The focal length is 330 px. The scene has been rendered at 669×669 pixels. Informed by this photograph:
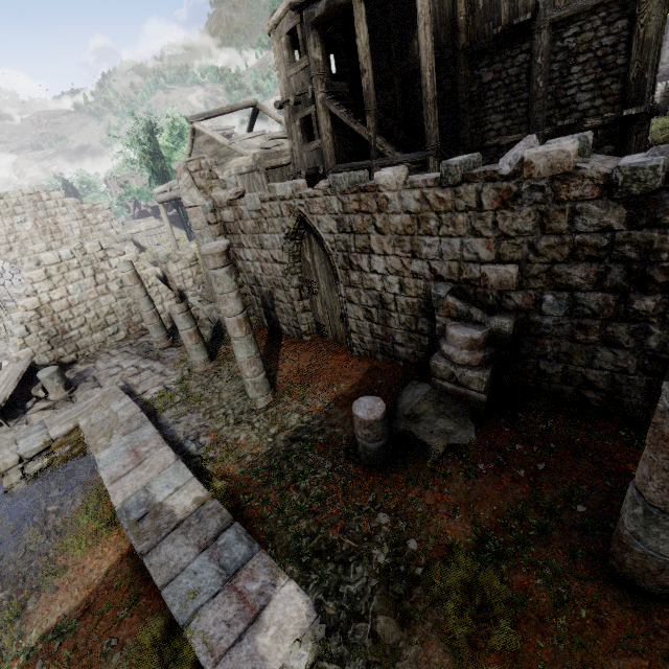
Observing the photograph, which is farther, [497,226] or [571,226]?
[497,226]

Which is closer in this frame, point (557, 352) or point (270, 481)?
point (557, 352)

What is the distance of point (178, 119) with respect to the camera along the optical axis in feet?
95.7

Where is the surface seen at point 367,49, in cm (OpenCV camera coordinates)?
(111, -961, 1129)

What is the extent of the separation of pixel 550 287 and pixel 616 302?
805 millimetres

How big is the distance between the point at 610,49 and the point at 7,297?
41.9 meters

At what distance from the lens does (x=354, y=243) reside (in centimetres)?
730

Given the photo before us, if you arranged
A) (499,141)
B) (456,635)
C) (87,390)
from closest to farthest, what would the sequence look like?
(456,635) → (87,390) → (499,141)

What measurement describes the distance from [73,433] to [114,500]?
12.9 ft

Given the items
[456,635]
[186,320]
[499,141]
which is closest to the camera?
[456,635]

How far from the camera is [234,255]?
434 inches

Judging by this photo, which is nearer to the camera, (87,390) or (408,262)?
(408,262)

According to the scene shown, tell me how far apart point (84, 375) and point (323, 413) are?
9.90 meters

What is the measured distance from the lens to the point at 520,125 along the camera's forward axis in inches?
439

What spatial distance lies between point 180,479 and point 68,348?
34.6 ft

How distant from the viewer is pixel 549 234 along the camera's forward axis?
475 cm

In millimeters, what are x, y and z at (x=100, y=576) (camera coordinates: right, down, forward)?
(-3710, 3843, 5312)

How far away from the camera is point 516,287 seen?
5.36m

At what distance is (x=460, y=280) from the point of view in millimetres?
6008

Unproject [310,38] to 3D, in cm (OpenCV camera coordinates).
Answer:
(-86, -1088, 1228)

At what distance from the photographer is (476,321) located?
18.9 feet

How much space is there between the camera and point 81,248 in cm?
1284

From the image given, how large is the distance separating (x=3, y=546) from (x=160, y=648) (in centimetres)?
479
